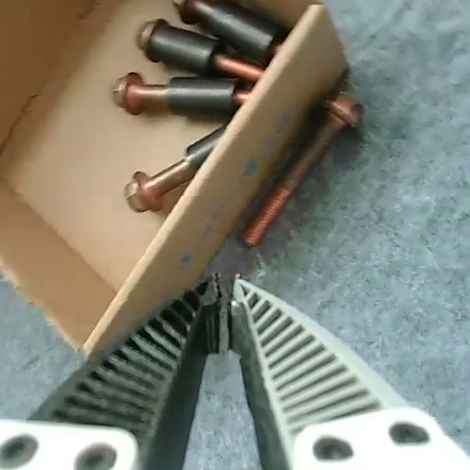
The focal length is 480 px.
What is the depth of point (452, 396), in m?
0.18
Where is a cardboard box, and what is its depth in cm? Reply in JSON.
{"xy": [20, 142], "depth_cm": 27.6}
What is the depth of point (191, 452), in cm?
21.8
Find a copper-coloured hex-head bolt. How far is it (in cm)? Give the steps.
Location: (345, 111)
Edges: (241, 236), (353, 100)
Size in pixels = √((353 - 241)² + (236 - 100)²) = 176 px
Real size ≈ 7.4 cm
Depth = focal length · real size / size in pixels = 480 · 7.4 / 176 = 20.2 cm
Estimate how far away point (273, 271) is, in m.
0.21
